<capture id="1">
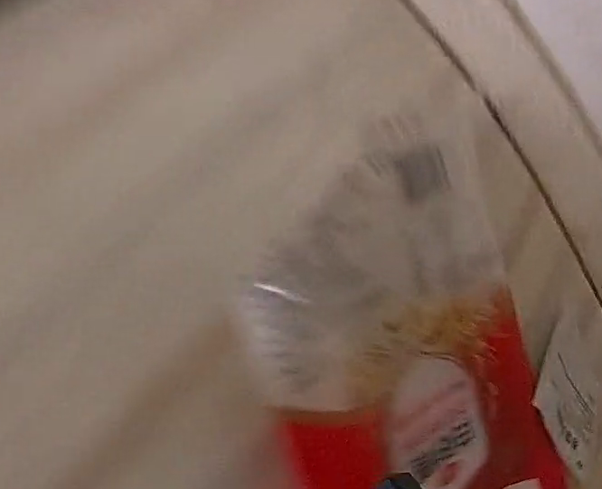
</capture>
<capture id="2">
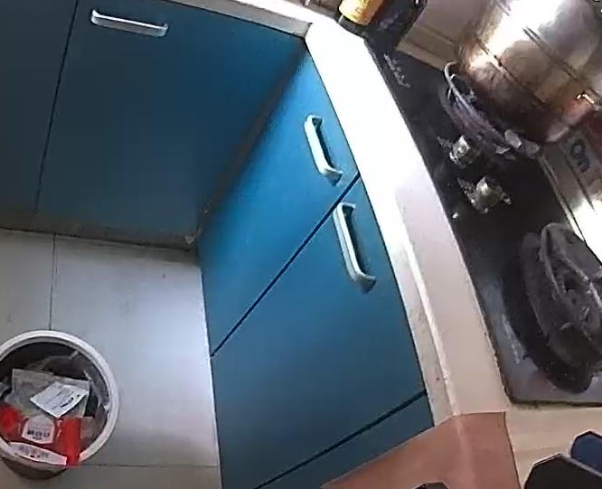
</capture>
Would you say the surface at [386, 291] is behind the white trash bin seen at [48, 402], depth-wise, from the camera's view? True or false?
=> false
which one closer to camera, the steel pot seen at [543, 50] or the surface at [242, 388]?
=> the steel pot seen at [543, 50]
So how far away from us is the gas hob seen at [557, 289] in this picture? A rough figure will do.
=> approximately 0.73 m
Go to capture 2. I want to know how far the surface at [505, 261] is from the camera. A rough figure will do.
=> approximately 0.77 m
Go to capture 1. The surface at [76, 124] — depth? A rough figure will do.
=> approximately 0.23 m
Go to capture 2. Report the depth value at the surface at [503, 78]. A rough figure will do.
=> approximately 0.86 m
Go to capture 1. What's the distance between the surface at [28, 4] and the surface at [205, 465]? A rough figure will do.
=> approximately 0.24 m
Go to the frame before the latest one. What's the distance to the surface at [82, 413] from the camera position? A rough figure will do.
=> approximately 0.20 m
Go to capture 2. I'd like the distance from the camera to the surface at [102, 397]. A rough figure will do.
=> approximately 0.90 m
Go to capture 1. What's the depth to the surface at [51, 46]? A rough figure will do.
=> approximately 0.23 m
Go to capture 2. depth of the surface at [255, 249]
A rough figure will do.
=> approximately 1.07 m
